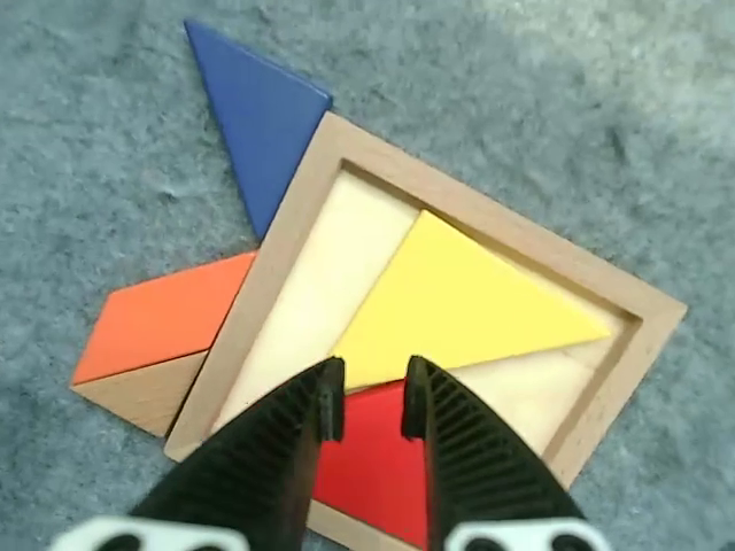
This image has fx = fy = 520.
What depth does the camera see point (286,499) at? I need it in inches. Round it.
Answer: 3
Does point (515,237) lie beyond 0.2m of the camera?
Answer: no
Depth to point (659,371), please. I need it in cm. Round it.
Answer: 17
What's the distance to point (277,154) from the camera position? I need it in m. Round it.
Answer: 0.16
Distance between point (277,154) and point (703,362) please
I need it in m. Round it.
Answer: 0.15
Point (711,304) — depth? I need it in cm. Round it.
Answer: 16
